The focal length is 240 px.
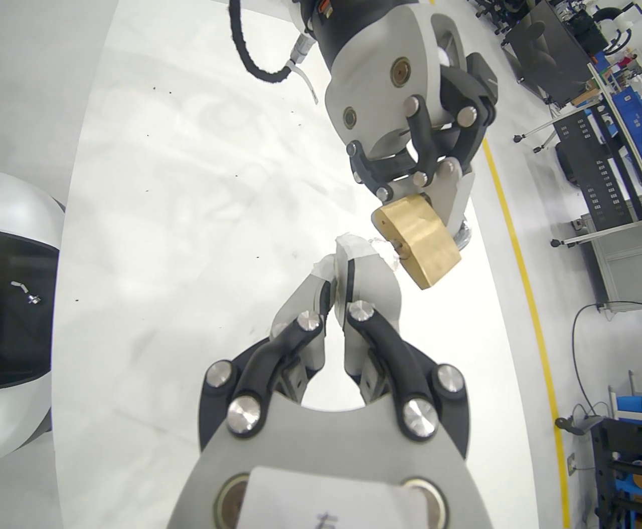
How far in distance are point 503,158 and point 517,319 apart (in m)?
1.45

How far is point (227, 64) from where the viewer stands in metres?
0.33

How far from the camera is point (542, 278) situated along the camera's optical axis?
6.013ft

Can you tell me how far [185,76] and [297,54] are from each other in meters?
0.21

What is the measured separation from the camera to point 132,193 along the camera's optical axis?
0.24 m

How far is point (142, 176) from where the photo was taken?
253 millimetres

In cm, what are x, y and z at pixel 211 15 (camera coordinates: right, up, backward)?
(-17.7, 37.0, -34.1)

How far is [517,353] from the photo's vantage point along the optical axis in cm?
147.8

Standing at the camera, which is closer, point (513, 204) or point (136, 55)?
point (136, 55)

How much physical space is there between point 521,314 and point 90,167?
2177mm

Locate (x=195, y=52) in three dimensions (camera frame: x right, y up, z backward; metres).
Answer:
(-0.182, 0.283, -0.316)

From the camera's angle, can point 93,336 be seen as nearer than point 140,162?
Yes

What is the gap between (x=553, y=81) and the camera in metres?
2.86

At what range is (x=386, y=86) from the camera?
11.7 centimetres

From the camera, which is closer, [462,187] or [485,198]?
[462,187]

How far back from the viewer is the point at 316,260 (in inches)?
12.06

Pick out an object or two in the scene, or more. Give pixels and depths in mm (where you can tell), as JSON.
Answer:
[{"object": "lock", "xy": [420, 242], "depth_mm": 127}, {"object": "keyhole", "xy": [399, 249]}]

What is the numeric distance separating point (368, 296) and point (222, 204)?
240mm
